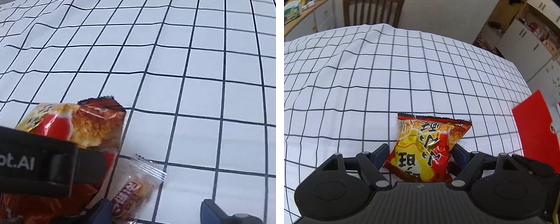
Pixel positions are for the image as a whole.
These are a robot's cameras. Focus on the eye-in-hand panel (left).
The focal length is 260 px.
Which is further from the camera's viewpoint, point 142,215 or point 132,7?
point 132,7

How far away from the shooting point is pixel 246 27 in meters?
0.281

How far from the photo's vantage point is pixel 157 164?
7.27 inches

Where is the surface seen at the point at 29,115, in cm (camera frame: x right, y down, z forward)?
(-6.7, 0.1, 15.2)

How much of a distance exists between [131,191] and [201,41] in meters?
0.183

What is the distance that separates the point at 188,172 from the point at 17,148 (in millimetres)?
125

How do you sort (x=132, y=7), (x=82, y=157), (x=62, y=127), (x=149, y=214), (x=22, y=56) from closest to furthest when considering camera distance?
(x=82, y=157) → (x=62, y=127) → (x=149, y=214) → (x=22, y=56) → (x=132, y=7)

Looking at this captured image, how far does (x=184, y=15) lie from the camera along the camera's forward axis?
0.311m

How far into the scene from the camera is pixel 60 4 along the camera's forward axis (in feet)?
1.268

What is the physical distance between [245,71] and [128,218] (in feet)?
0.561

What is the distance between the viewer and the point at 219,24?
289 millimetres

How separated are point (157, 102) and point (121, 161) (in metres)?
0.062

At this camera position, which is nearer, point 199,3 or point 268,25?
point 268,25

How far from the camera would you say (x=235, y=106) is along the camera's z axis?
0.208 m

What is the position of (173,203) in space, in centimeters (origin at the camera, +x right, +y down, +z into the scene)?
(2.3, 6.1, 16.4)

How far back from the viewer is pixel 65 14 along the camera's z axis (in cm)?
35.4

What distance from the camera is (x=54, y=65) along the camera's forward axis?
284 mm
